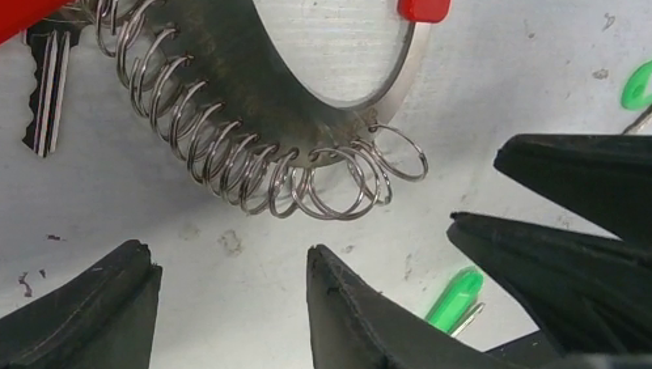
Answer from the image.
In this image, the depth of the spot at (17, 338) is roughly 3.0 in.
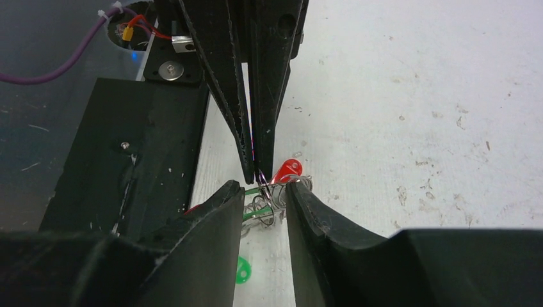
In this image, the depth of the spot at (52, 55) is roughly 13.6 in.
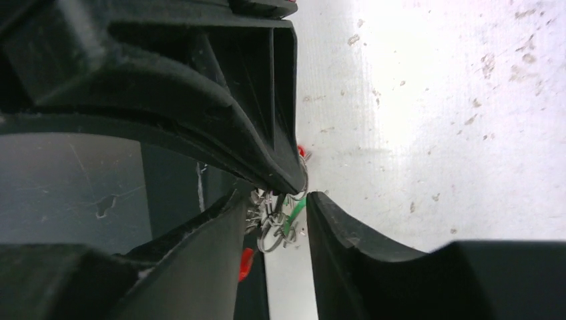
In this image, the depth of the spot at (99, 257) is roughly 1.4 in.
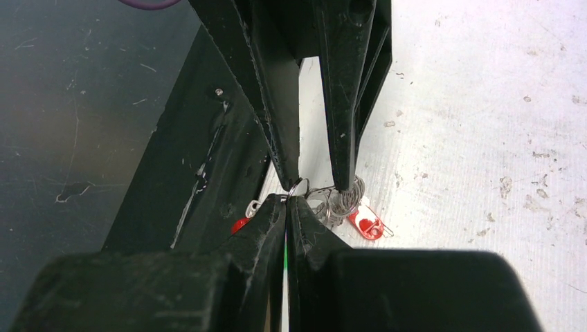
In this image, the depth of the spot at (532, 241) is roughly 10.5 in.
